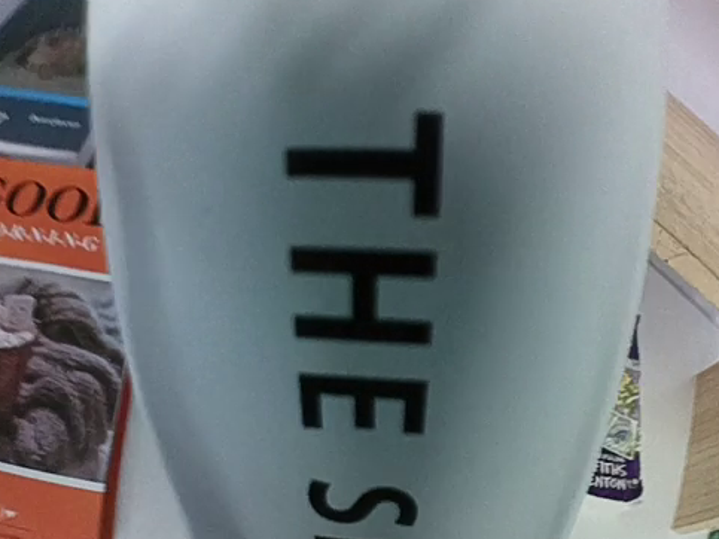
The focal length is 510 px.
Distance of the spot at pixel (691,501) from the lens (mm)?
Approx. 370 mm
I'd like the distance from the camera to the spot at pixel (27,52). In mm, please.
Approx. 386 mm
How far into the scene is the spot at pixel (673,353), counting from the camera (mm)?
Approx. 494 mm
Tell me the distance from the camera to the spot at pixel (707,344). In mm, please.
Approx. 526 mm
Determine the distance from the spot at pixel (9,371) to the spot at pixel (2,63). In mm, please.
Approx. 306 mm
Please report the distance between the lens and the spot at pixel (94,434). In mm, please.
Approx. 249 mm
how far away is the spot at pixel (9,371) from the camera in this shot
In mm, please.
Approx. 250 mm
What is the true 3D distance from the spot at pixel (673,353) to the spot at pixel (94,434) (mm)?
Approx. 556 mm
